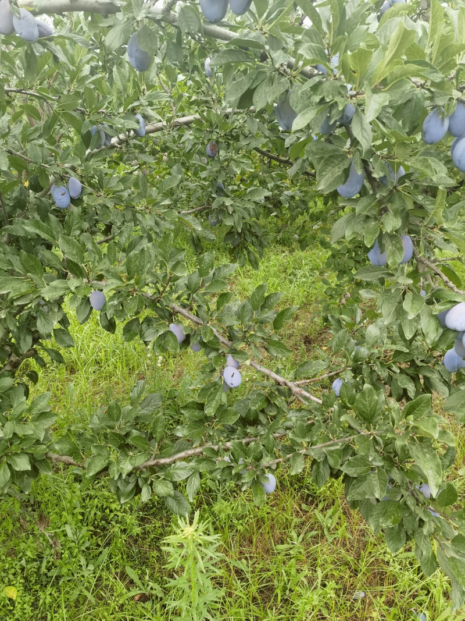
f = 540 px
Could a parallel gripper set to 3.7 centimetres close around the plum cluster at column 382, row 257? no
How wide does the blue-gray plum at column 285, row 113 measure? 3.3 centimetres wide.
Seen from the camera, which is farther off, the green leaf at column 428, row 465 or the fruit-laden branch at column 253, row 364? The fruit-laden branch sits farther back.
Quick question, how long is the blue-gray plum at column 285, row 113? About 5.8 centimetres.
